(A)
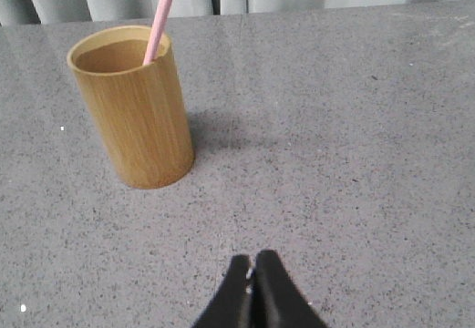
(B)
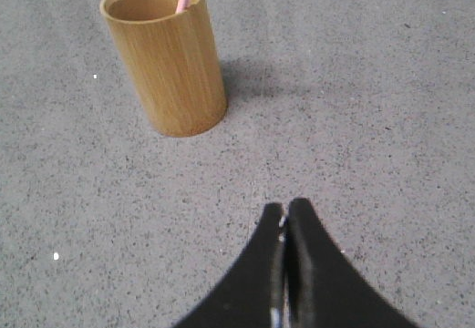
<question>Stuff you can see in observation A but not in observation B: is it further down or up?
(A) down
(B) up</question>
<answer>(B)</answer>
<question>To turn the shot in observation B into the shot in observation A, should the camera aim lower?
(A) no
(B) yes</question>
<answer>(A)</answer>
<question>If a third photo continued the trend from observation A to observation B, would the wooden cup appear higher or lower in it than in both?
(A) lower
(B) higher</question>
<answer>(B)</answer>
